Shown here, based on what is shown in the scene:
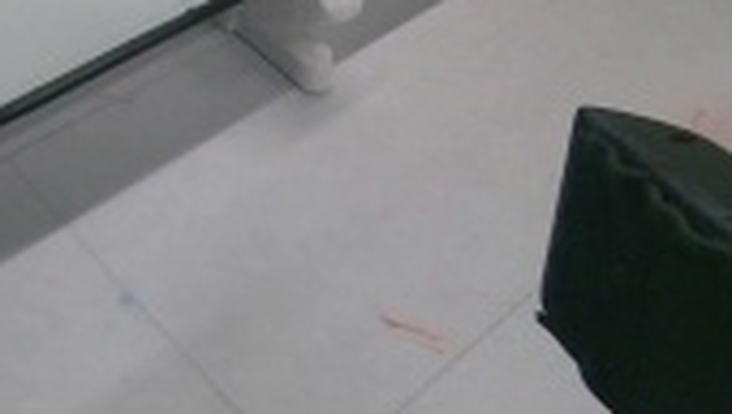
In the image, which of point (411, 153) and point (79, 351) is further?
point (411, 153)

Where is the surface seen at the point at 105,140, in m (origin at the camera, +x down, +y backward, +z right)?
(-0.015, -0.202, -0.058)

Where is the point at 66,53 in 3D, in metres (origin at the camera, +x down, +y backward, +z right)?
(-0.028, -0.167, -0.055)

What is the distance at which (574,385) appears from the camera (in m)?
0.20

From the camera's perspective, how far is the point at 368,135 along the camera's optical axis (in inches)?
8.88

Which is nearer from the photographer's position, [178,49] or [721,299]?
[721,299]

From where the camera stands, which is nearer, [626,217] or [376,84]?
[626,217]

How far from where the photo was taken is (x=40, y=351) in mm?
166

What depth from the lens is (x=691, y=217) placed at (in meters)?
0.10

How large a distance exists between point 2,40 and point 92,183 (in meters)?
0.04

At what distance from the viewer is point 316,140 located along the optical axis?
0.723 ft

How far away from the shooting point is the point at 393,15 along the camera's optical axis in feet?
0.84

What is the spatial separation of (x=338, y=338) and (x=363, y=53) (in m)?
0.09

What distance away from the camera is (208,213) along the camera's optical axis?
0.20 meters

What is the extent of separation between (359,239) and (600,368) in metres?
0.10

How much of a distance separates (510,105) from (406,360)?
83 mm

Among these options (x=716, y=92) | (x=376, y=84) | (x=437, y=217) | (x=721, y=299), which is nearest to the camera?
(x=721, y=299)

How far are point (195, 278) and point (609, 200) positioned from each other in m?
0.10

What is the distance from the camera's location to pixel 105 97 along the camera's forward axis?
0.21 meters

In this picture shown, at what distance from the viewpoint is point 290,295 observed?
19.2cm

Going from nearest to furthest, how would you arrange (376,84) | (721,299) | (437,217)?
(721,299) → (437,217) → (376,84)

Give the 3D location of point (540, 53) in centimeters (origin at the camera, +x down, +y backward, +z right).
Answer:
(-4.0, -26.2, 4.4)

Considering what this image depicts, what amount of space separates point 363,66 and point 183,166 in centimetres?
5.9
